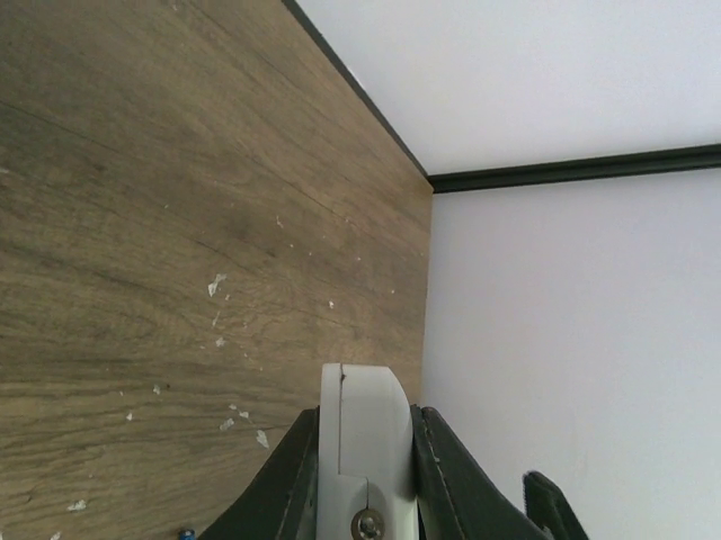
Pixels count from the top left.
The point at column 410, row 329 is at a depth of 28.3 inches.
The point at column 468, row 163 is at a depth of 31.7 inches.
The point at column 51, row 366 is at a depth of 9.3 inches.
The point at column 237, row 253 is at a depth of 14.4 inches.
